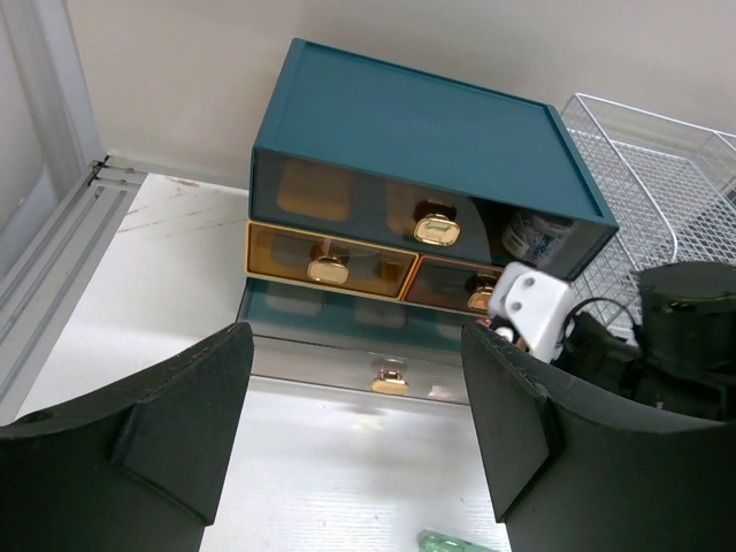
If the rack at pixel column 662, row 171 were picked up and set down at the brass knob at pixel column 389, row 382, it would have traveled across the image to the left.
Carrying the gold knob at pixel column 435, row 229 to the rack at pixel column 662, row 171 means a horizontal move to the right in the frame.
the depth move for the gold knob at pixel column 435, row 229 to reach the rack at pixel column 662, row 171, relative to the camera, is farther
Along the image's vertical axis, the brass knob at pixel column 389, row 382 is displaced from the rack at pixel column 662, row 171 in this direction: down.
